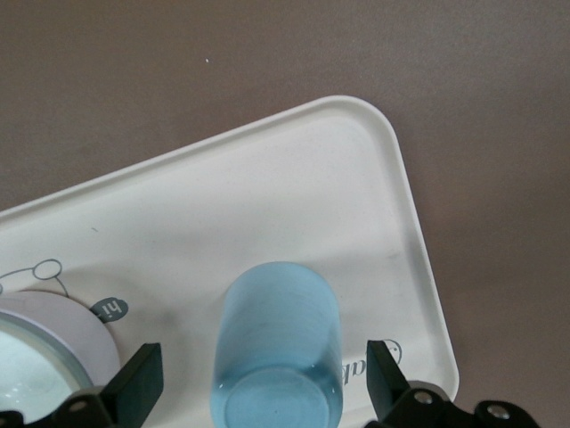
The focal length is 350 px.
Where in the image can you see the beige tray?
[338, 178]

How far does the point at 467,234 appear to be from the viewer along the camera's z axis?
21.3cm

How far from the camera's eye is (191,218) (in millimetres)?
207

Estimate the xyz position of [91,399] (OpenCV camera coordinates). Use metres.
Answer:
(-0.061, 0.056, 0.106)

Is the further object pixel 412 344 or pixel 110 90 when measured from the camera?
pixel 412 344

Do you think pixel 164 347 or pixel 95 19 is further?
pixel 164 347

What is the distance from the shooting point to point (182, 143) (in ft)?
0.654

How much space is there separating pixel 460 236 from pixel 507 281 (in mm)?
44

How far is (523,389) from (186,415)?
9.09 inches

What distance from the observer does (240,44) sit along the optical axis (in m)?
0.190

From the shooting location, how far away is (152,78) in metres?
0.192

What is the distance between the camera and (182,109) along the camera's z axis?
0.196m

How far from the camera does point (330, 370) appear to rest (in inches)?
5.49

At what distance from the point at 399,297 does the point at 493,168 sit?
0.096 metres

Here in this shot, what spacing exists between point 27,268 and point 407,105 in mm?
249

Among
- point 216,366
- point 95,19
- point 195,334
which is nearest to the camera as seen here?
point 216,366

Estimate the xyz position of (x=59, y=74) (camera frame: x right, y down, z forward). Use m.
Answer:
(-0.128, -0.080, 0.191)

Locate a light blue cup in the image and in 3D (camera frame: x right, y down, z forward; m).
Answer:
[278,342], at (-0.004, 0.051, 0.141)

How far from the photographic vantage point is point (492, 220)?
8.32 inches
